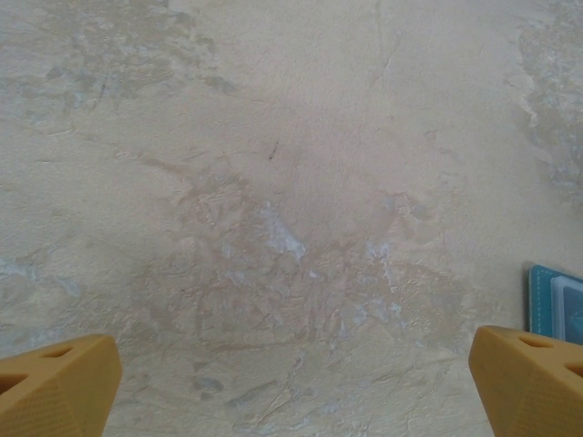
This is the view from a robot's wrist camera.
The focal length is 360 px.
what is distance of the spot at pixel column 185, row 399 to the camera
Answer:
15.3cm.
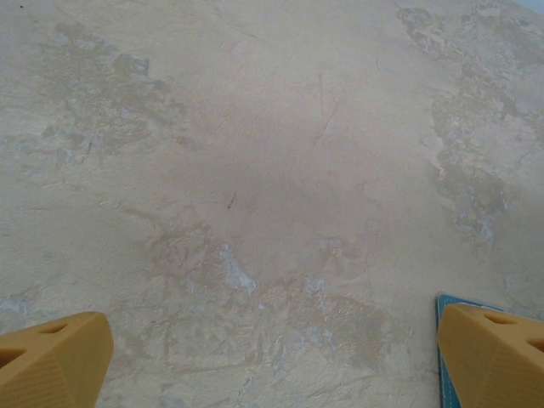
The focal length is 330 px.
what is distance of the spot at pixel column 233, row 318 to the camera
Answer:
20.1cm.
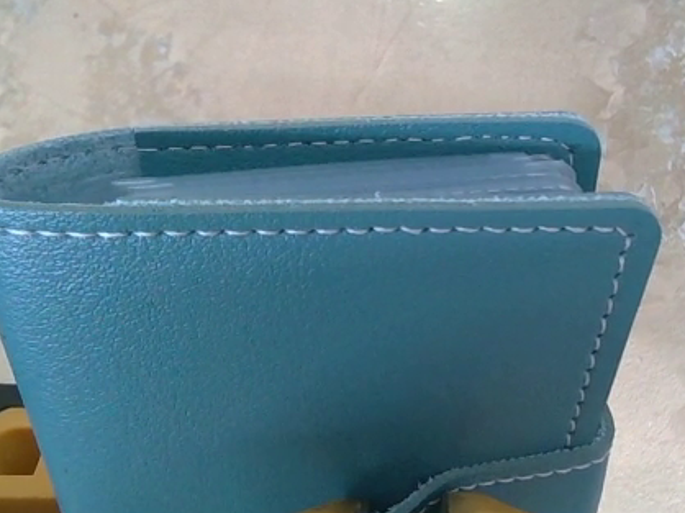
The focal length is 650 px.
what is distance of the spot at pixel column 40, row 135 to the camera
Answer:
45.8cm.
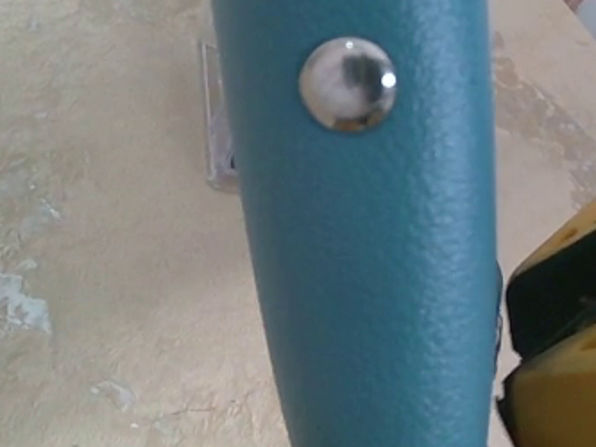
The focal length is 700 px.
what is distance of the spot at pixel column 215, row 145 to the camera
Answer:
34.2cm.
